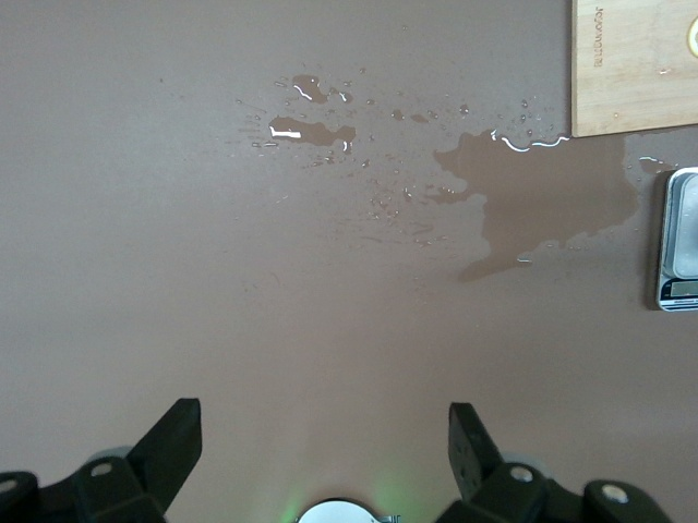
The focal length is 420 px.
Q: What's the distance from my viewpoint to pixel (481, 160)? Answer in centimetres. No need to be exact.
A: 58 centimetres
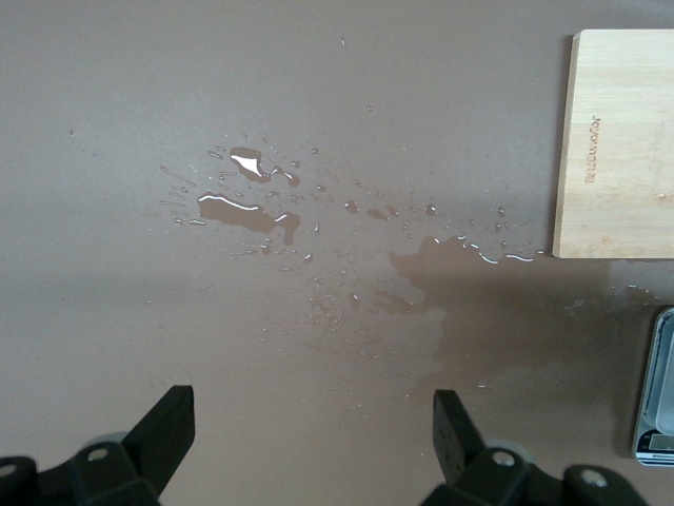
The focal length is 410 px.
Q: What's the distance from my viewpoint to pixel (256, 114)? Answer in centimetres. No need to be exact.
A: 45 centimetres
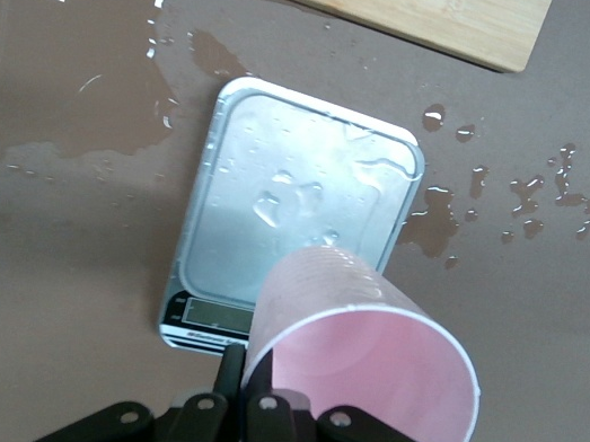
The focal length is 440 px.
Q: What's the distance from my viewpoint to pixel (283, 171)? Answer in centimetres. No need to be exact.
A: 28 centimetres
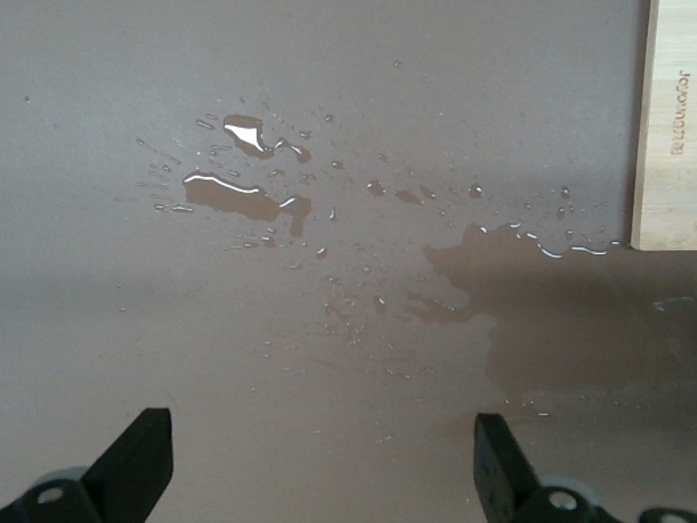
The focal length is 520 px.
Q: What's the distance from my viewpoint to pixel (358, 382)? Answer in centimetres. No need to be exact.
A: 50 centimetres
